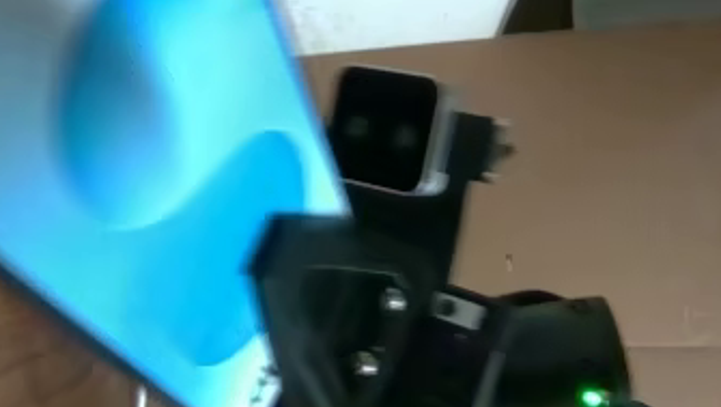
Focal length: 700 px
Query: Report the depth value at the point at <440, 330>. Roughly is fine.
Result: Roughly 0.23 m.
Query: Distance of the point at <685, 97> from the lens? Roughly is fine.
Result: Roughly 0.91 m.
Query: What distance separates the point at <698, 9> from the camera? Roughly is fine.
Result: Roughly 0.95 m.
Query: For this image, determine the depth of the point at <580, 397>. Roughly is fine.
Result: Roughly 0.28 m.
